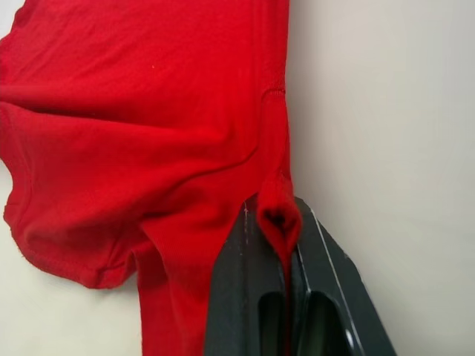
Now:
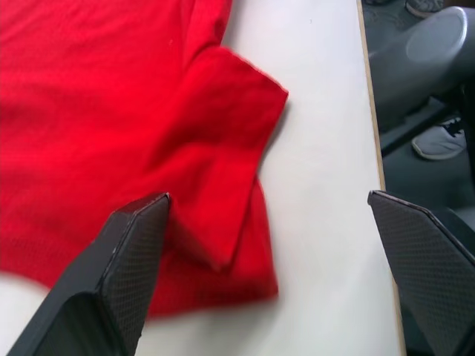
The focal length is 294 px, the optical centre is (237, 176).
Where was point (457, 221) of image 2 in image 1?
on the gripper
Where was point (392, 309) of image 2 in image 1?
out of view
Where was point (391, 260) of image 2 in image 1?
on the gripper
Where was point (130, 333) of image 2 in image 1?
on the gripper
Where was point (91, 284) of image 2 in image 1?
on the gripper
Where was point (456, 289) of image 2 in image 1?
on the gripper
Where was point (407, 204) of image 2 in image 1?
on the gripper
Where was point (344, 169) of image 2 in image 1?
out of view
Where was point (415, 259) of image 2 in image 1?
on the gripper
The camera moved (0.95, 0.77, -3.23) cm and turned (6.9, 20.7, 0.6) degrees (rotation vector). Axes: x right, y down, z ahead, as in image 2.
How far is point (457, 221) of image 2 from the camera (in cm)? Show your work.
In image 1: it moves with the camera, so can't triangulate
Depth by eye ≈ 7.0 cm
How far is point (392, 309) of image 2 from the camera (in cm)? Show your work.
In image 1: out of view, so can't triangulate
Depth by eye ≈ 11.6 cm
